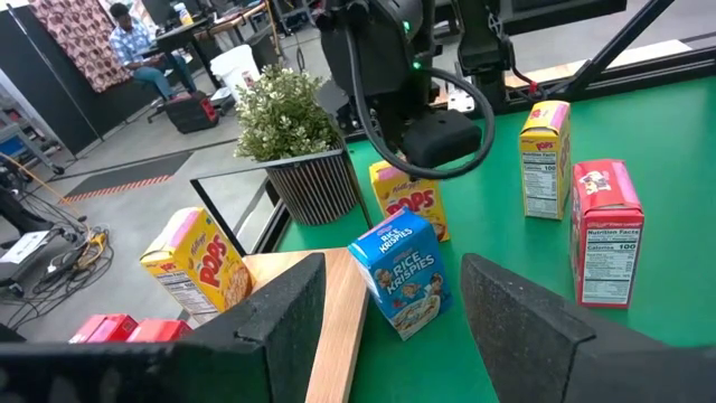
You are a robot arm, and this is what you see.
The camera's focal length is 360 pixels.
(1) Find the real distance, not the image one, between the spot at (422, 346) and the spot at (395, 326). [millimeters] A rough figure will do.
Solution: 36mm
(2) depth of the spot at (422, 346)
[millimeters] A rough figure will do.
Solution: 368mm
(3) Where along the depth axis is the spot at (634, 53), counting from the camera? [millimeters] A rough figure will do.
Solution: 690mm
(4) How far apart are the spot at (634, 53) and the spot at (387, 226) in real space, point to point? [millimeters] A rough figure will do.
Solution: 689mm
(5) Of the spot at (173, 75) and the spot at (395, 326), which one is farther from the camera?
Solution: The spot at (173, 75)
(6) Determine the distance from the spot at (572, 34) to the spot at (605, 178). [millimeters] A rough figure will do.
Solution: 3091mm
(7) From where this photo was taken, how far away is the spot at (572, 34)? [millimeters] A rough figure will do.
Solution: 2737mm
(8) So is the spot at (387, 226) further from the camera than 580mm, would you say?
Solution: Nope
